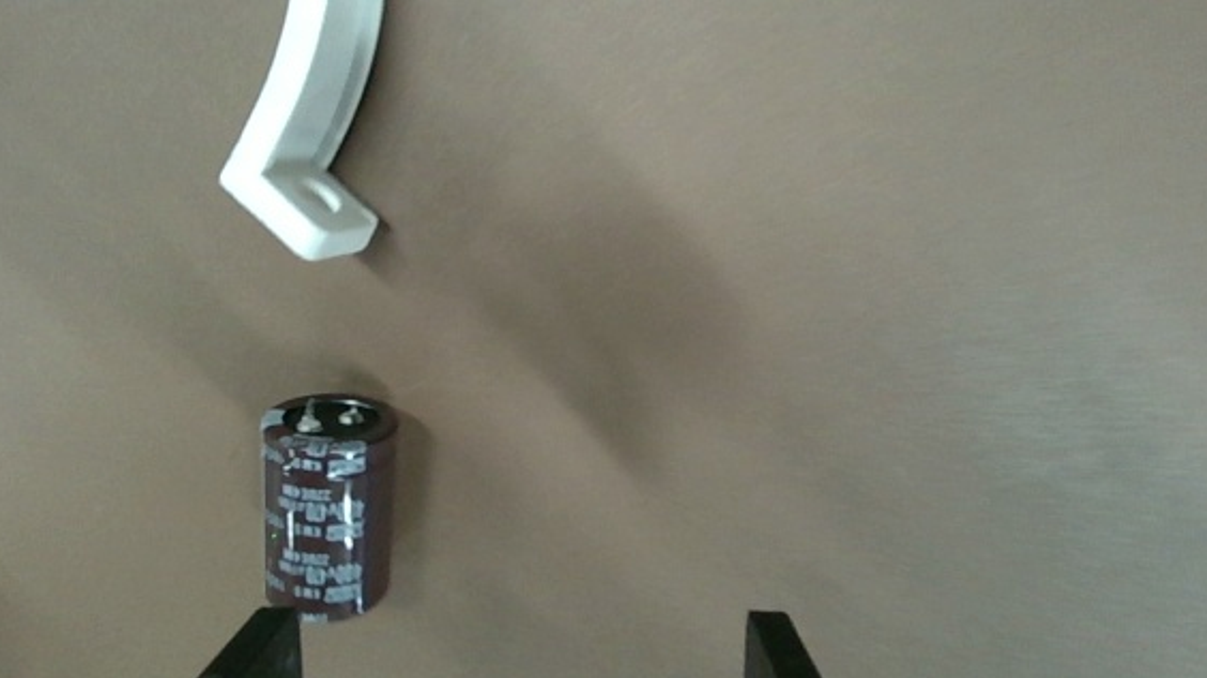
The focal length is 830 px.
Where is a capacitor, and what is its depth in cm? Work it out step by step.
Position in the image: (328, 510)
Edge pixels: (329, 394), (329, 619)
Apparent span = 619 - 394 = 225 px
Actual span ≈ 5.3 cm
Distance from the camera = focal length * actual span / apparent span = 830 * 5.3 / 225 = 19.6 cm
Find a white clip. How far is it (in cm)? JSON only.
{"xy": [332, 20], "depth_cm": 15.8}
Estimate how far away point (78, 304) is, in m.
0.210
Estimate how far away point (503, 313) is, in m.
0.192
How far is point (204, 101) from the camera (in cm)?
18.8
